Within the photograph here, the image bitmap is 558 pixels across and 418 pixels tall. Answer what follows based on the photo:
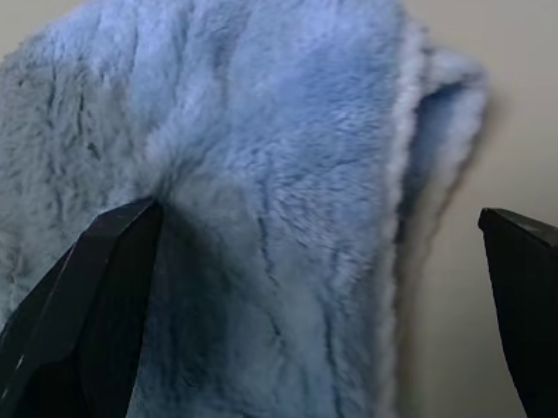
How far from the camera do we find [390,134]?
12.0cm

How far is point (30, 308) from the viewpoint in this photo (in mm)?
84

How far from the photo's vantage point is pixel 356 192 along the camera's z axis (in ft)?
0.39

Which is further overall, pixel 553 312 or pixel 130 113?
pixel 130 113

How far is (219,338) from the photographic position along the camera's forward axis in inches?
4.70

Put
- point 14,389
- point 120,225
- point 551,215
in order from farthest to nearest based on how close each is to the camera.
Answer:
point 551,215 > point 120,225 > point 14,389

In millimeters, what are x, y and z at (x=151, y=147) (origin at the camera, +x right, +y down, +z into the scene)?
(-29, -14, 125)

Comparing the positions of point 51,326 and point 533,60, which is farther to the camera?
point 533,60

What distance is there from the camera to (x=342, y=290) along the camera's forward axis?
4.55 inches

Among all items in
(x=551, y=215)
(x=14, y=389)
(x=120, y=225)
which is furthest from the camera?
(x=551, y=215)

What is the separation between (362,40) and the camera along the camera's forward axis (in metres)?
0.12

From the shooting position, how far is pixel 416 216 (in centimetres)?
14.8

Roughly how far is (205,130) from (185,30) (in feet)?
0.09

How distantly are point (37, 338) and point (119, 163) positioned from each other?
0.06 metres

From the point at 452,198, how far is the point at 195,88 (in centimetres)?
7.5

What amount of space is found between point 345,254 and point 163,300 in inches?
1.62

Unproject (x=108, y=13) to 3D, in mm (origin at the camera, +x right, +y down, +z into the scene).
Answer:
(-43, -49, 138)

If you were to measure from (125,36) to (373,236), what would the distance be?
77 mm

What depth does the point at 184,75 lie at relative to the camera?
0.417ft

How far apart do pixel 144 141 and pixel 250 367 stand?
5.5 cm

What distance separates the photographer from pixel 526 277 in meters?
0.10

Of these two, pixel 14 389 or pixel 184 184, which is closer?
pixel 14 389

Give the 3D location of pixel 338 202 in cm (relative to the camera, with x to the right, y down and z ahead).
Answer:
(1.2, -0.1, 11.8)
